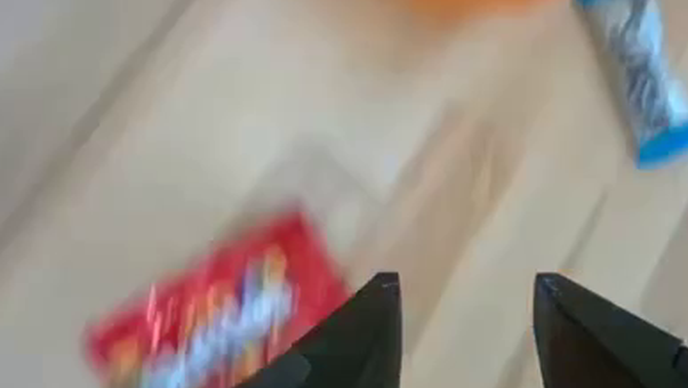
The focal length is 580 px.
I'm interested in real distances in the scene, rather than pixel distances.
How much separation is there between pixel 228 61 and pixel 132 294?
0.285 feet

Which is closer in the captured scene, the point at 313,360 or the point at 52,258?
the point at 313,360

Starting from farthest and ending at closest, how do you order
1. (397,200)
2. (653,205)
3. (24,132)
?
1. (653,205)
2. (397,200)
3. (24,132)

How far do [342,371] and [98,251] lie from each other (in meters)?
0.156

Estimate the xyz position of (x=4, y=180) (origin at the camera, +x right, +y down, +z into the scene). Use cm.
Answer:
(-10.6, -0.4, 19.5)

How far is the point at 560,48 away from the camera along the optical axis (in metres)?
0.247

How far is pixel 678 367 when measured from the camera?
63 mm

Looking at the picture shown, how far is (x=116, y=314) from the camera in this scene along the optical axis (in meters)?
0.203

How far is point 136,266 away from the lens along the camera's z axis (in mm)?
205

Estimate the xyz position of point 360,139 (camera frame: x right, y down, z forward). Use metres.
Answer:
(0.007, -0.021, 0.224)

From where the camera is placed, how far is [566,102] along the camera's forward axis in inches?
9.76

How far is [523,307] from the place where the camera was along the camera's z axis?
0.243 metres

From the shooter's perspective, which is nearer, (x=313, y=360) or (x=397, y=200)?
(x=313, y=360)

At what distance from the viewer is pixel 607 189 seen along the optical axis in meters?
0.254

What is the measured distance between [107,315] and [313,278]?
69 millimetres

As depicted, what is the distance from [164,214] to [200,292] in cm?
3.0

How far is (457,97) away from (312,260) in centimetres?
8.9

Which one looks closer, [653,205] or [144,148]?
[144,148]

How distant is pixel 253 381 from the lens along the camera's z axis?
0.067m

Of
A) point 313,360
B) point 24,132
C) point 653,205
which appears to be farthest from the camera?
point 653,205

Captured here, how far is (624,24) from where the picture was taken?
0.246 m

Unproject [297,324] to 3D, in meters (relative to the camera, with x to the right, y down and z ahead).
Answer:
(-0.016, 0.047, 0.211)

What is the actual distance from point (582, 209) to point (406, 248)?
87 millimetres
